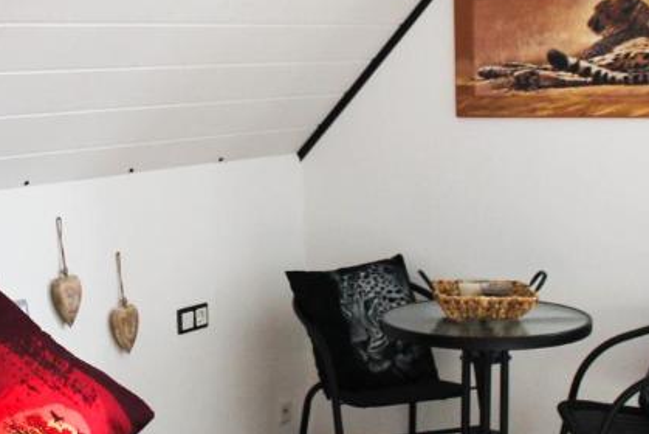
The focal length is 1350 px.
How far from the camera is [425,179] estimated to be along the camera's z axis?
4.67 m

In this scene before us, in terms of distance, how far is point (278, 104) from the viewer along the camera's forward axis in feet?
14.6

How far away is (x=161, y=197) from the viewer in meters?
4.28

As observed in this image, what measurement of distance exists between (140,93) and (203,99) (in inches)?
12.9

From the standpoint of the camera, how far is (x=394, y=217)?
4758 millimetres

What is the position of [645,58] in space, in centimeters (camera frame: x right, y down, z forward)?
(94, -47, 419)

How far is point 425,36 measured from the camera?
4.57m

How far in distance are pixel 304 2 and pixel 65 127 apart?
2.60 feet

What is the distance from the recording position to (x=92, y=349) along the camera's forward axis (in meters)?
4.03

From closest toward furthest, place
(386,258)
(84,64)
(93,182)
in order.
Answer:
(84,64), (93,182), (386,258)

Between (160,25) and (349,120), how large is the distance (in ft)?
4.68

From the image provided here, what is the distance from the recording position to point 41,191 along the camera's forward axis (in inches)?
151

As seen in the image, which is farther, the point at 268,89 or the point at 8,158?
the point at 268,89

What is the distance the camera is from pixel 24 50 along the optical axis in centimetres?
315

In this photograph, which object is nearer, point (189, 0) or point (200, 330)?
point (189, 0)

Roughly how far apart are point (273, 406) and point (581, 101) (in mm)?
1504

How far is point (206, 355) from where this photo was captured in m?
4.50

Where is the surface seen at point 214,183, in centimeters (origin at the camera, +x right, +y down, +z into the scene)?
(-37, -11, 451)

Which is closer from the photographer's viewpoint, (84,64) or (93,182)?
(84,64)

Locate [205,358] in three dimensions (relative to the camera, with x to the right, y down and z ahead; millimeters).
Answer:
(-396, 472, 4495)

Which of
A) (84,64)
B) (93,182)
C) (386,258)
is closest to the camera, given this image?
(84,64)

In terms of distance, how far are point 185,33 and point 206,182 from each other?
3.11 feet

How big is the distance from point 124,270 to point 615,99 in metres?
1.58
